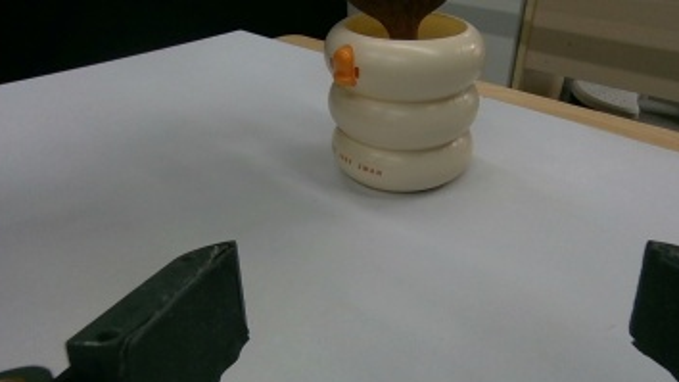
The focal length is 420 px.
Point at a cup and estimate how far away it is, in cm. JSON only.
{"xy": [403, 102], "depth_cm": 24.9}
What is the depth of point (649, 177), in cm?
31.9
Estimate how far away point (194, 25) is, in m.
1.082
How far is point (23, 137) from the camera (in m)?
0.340
